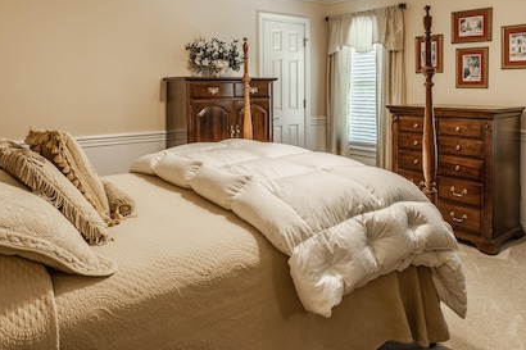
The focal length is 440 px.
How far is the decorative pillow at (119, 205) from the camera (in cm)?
185.5
